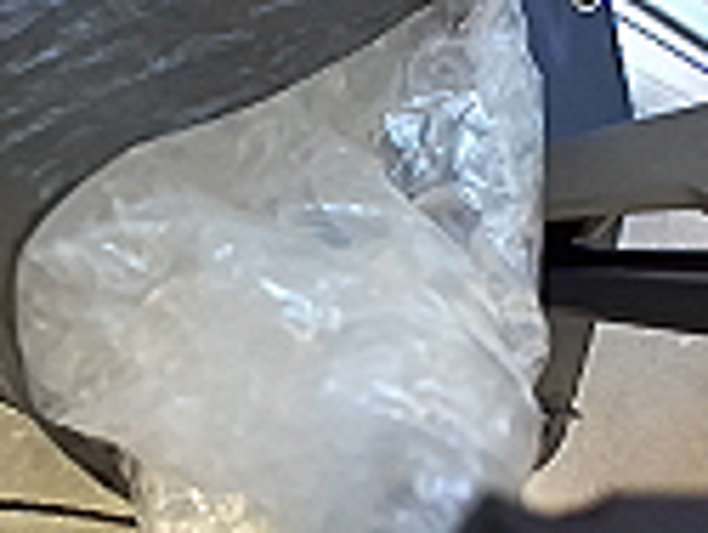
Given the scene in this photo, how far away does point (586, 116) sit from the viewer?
0.54 metres

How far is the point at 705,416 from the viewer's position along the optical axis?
1.10 meters

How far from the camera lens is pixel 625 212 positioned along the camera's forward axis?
188 millimetres

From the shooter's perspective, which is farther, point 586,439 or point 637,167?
point 586,439

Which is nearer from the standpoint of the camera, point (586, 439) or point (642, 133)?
point (642, 133)

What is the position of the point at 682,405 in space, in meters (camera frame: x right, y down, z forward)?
(0.655, 0.278, 1.069)

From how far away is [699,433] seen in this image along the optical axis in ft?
3.57

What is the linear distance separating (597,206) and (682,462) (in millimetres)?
1124

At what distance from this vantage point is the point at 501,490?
0.10 metres

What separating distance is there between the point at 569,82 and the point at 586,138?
372 millimetres

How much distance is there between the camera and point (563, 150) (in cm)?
21.0

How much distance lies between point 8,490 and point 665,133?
70.6 cm

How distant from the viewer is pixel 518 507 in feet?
0.30

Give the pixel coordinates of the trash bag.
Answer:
(286, 326)

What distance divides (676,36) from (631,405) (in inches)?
28.18

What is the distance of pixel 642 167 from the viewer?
0.19 metres

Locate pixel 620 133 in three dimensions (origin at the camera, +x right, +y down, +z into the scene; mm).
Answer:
(97, -49, 195)
